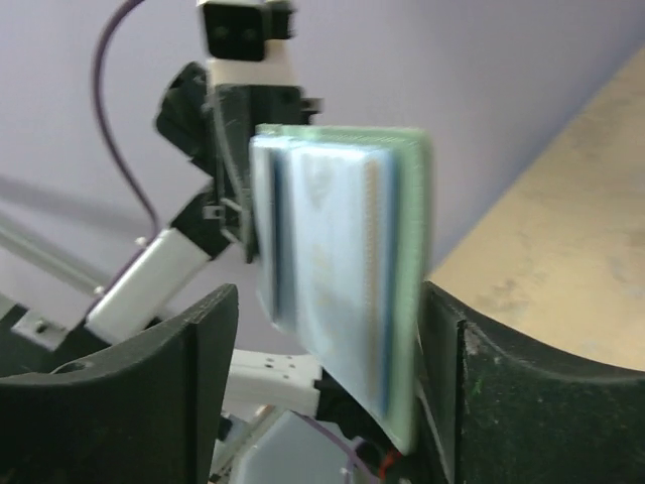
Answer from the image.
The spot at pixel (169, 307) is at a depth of 80 centimetres.
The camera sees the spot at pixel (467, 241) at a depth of 70 centimetres.
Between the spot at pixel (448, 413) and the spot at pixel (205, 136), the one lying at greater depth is the spot at pixel (205, 136).
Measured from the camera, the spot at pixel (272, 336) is 83 centimetres away.
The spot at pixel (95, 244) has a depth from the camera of 74 centimetres.
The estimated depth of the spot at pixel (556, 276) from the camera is 49 centimetres.
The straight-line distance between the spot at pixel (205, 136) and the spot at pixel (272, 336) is 56 centimetres.
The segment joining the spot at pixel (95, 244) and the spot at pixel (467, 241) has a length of 69 centimetres.
